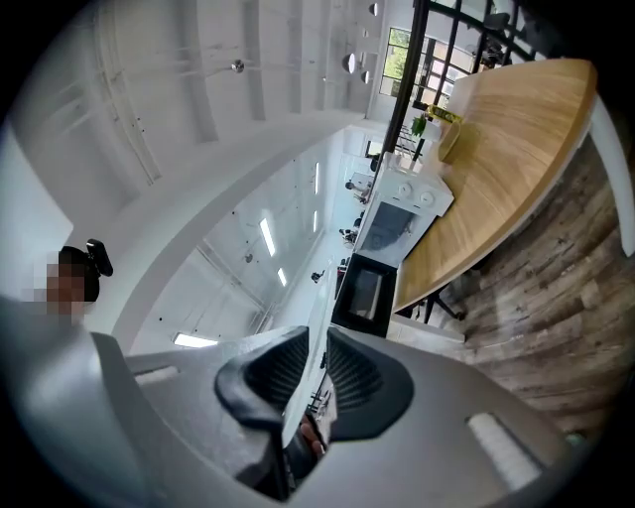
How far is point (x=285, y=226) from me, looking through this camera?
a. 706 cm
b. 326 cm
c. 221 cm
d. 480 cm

d

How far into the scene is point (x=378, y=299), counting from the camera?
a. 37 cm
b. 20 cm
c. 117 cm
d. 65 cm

d

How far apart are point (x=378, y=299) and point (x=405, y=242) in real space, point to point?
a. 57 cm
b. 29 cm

b

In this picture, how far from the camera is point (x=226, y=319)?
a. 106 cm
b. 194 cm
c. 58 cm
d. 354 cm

d

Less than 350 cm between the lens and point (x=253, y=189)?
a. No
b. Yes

b

